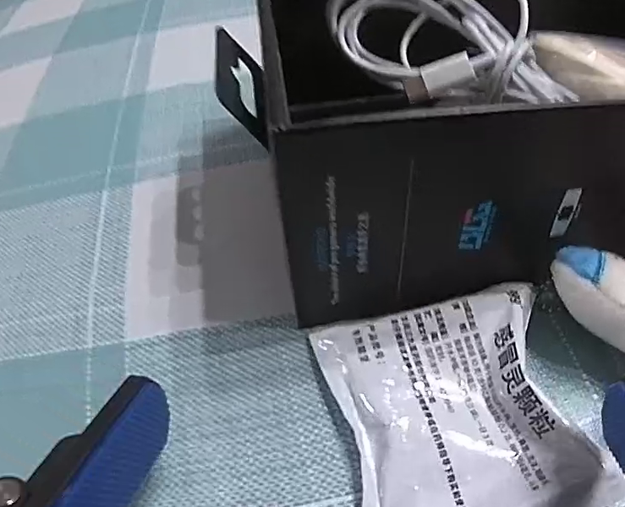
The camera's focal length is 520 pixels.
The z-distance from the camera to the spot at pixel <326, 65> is 212 millimeters.
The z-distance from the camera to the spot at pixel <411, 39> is 205 millimeters.
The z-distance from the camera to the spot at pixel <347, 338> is 148 millimeters.
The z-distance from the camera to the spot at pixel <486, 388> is 134 millimeters.
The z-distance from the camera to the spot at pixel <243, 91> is 157 millimeters.
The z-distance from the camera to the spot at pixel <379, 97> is 228 millimeters.
